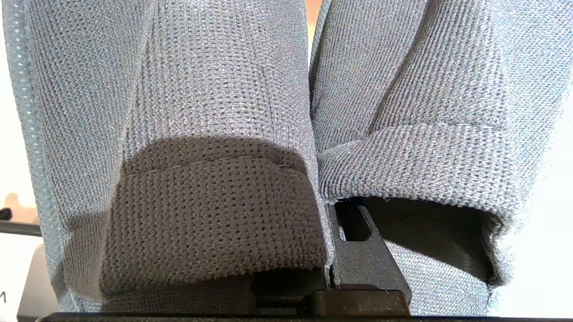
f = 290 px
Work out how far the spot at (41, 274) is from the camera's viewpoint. Looks like 0.332 meters.
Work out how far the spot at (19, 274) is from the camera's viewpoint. Looks like 0.329 meters.
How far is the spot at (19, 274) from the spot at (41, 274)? Roughly 0.023 meters.
